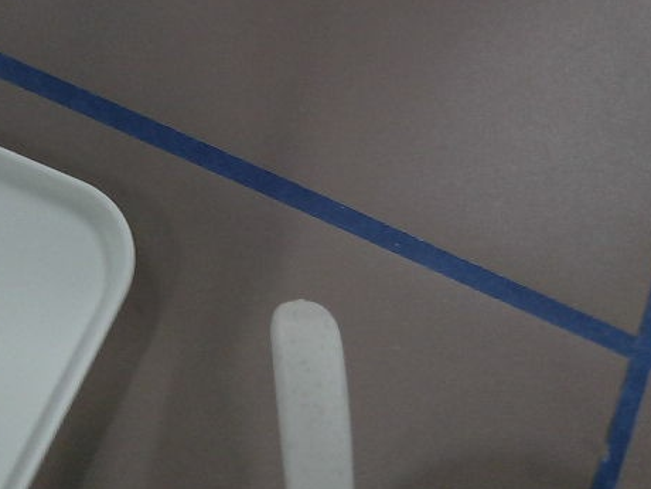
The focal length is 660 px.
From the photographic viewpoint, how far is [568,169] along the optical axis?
294mm

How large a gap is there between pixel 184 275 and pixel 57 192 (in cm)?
5.9

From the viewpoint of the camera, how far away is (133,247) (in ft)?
0.811

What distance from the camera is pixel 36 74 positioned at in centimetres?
25.9

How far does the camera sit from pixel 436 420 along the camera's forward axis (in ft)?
0.873

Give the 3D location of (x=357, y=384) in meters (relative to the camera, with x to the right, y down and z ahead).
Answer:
(0.012, 0.055, 0.263)

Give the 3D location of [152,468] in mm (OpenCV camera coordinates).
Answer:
(-64, 83, 244)

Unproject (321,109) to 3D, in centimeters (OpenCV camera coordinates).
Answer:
(-0.2, -5.7, 27.9)

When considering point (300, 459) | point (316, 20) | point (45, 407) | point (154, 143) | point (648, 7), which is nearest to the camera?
point (300, 459)

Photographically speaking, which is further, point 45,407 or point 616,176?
point 616,176

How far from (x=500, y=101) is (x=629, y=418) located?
0.142m

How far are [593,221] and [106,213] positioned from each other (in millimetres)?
203

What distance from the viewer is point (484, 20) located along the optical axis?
11.79 inches

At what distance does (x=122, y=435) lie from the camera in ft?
0.800

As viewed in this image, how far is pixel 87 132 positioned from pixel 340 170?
0.105 metres

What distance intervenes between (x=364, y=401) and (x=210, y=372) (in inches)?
2.41

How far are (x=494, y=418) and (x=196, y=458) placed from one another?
0.387 ft

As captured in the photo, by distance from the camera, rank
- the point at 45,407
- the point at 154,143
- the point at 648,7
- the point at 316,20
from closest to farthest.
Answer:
the point at 45,407 < the point at 154,143 < the point at 316,20 < the point at 648,7

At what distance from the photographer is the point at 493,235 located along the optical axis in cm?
28.3

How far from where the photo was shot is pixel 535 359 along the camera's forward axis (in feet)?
0.910

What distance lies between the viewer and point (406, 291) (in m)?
0.272

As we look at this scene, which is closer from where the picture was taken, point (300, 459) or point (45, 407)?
point (300, 459)

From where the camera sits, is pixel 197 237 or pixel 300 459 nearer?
pixel 300 459
